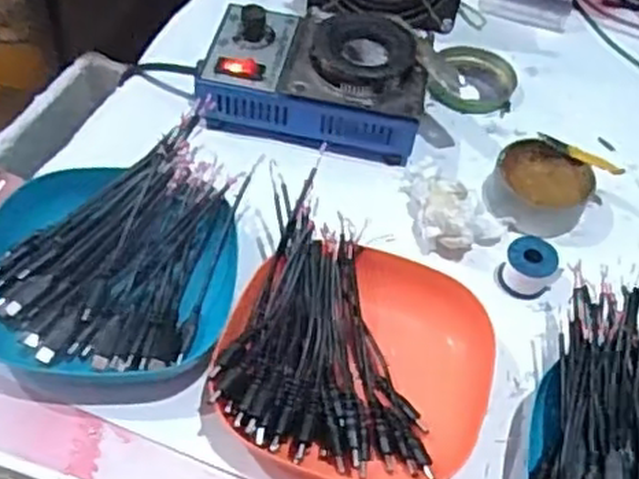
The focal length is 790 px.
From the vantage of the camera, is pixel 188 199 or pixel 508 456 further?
pixel 188 199

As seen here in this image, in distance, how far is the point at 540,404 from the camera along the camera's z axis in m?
0.401

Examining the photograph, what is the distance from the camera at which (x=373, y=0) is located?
0.624m

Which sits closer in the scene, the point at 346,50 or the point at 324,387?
the point at 324,387

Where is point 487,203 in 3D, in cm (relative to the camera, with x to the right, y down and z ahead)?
(11.1, -2.4, 52.4)

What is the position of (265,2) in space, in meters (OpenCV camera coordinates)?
(-0.044, -0.194, 0.651)

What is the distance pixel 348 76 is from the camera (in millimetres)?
521

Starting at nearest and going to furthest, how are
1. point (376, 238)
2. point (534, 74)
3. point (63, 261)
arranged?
point (63, 261), point (376, 238), point (534, 74)

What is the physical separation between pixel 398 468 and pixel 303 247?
129 millimetres

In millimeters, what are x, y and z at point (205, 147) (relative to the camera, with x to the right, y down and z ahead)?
(-79, -63, 544)

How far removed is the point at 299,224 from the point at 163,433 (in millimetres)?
136

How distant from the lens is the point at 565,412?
0.394m

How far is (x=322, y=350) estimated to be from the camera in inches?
16.37

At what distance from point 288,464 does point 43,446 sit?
123 mm

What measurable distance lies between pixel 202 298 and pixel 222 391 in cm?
7.2

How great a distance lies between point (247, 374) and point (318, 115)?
20.5 cm

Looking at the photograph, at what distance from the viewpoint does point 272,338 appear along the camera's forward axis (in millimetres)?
408

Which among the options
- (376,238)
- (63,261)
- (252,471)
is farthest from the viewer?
(376,238)

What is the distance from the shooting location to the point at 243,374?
0.391m

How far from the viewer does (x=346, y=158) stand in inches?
21.20

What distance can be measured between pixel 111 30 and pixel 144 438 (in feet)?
2.241

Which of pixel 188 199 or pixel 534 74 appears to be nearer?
pixel 188 199

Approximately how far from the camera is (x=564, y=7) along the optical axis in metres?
0.658
